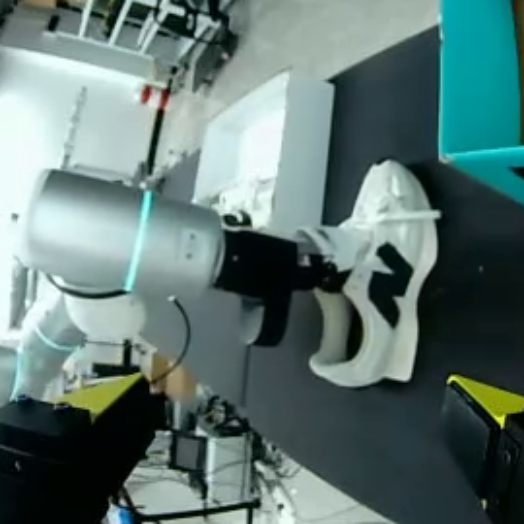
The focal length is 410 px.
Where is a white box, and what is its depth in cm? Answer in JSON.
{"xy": [264, 148], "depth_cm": 89.4}
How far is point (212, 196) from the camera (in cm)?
94.7
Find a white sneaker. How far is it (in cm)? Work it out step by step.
Location: (385, 245)
Endpoints: (365, 177), (383, 378)
Apparent size = sqrt((383 - 365)**2 + (378 - 177)**2) = 202 px
Real size ~ 25.4 cm
Distance from the camera = focal length * real size / apparent size = 410 * 25.4 / 202 = 51.6 cm
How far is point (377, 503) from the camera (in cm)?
48.2
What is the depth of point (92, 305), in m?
0.395
